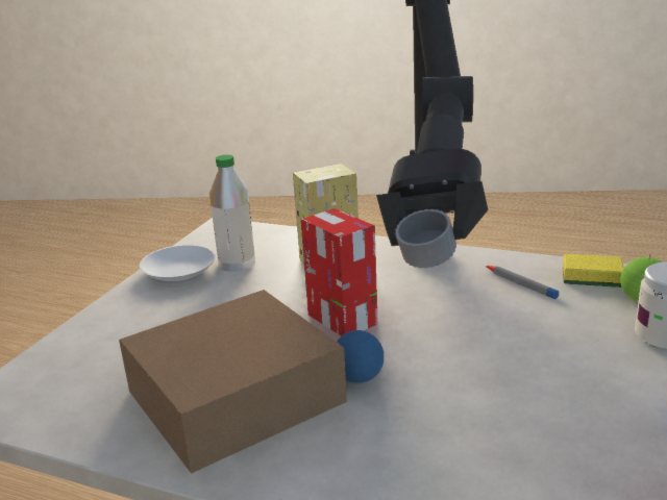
depth at the box at [232, 376]:
32 inches.
the bottle at [231, 218] depth from viewpoint:
48 inches.
nearer to lens (the sponge at [592, 270] / the ball at [362, 355]):
The ball.
lens-to-spot at [360, 260] distance:
40 inches.
